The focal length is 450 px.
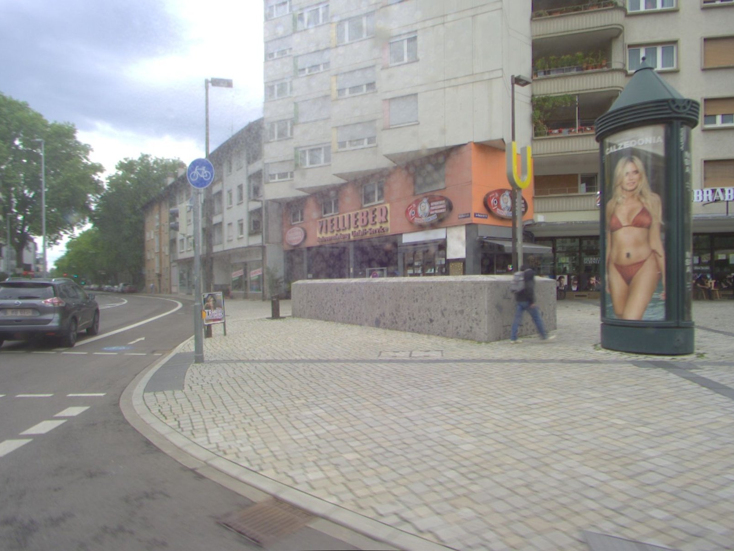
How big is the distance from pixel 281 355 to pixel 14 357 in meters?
5.88

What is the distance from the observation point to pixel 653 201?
8330 mm

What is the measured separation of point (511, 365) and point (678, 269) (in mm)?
3471

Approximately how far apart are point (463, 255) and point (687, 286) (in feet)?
39.2

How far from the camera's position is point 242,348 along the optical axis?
10.6 m

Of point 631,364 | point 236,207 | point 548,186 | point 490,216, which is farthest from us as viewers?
point 236,207

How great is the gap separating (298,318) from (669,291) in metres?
11.7

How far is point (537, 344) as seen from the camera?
387 inches

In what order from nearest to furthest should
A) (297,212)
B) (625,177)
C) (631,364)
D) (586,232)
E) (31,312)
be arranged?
1. (631,364)
2. (625,177)
3. (31,312)
4. (586,232)
5. (297,212)

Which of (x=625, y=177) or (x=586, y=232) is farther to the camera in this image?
(x=586, y=232)

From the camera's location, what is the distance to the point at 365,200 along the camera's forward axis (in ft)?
87.9

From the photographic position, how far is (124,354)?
34.2 feet

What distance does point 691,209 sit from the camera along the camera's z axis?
27.6 feet

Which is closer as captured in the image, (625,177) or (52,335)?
(625,177)

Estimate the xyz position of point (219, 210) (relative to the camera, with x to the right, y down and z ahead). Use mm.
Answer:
(-14437, -6174, 43750)

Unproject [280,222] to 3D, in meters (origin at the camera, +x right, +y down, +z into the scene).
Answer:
(-6.65, -3.86, 34.16)

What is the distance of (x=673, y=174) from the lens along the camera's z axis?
8279 millimetres

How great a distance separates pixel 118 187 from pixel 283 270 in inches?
1995

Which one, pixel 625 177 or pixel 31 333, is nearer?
pixel 625 177

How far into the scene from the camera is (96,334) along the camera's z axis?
13.7 m

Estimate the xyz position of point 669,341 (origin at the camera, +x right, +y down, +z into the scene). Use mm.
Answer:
(5350, 1123, 8152)

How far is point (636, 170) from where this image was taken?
334 inches

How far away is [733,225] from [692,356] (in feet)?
55.0
